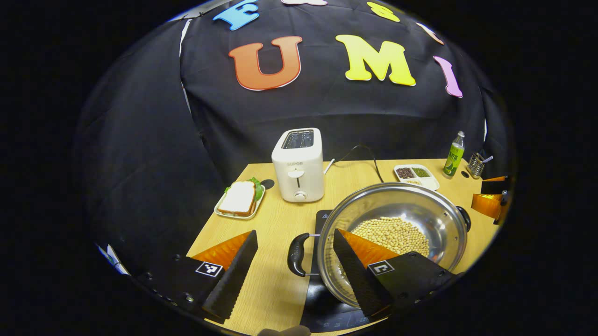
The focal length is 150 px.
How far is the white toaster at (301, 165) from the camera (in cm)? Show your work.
Physical size ≈ 10.4 cm
Edge pixels: (274, 167), (322, 164)
Apparent size = √((322 − 274)² + (167 − 164)²) = 48 px
Distance = focal length × physical size / apparent size = 150 × 10.4 / 48 = 32.5 cm
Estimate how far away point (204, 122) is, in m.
0.520
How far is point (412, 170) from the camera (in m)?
0.411
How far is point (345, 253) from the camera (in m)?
0.106
